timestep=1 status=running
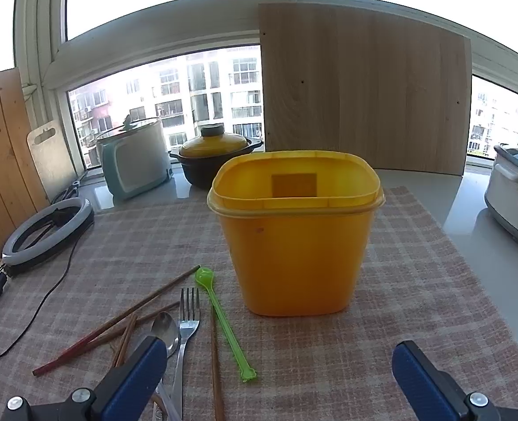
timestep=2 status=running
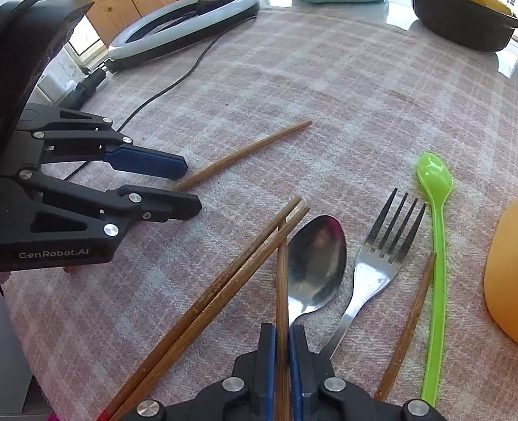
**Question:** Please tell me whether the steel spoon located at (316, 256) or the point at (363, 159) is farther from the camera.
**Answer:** the point at (363, 159)

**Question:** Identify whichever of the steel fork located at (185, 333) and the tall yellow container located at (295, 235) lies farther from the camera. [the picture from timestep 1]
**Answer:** the steel fork

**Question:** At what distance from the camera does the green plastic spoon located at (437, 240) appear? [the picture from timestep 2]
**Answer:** 13 cm

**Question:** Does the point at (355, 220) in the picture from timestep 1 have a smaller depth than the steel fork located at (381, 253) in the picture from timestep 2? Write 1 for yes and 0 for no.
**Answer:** 0

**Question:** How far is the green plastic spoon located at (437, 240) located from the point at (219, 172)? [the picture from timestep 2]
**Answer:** 15 cm

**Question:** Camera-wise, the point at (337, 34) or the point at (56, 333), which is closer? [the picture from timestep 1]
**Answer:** the point at (56, 333)

